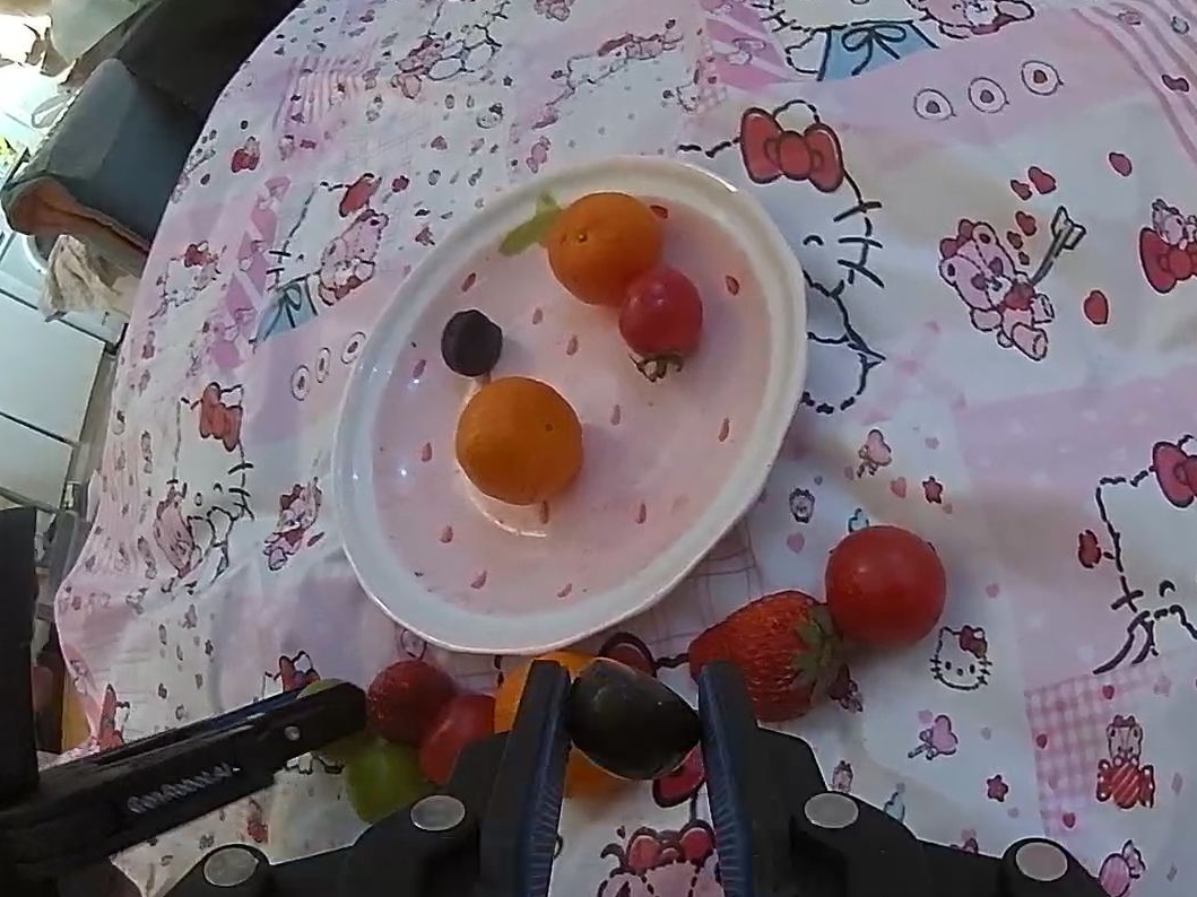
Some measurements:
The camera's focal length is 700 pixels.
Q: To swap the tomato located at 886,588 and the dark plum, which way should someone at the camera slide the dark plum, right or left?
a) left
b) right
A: b
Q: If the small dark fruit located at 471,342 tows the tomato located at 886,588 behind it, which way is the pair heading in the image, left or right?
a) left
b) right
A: a
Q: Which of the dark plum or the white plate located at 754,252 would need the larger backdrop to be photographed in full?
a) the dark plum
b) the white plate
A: b
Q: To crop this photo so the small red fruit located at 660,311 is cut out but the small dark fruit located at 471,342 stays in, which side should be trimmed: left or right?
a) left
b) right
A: b
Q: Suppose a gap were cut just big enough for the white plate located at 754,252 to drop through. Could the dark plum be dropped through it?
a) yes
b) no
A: a
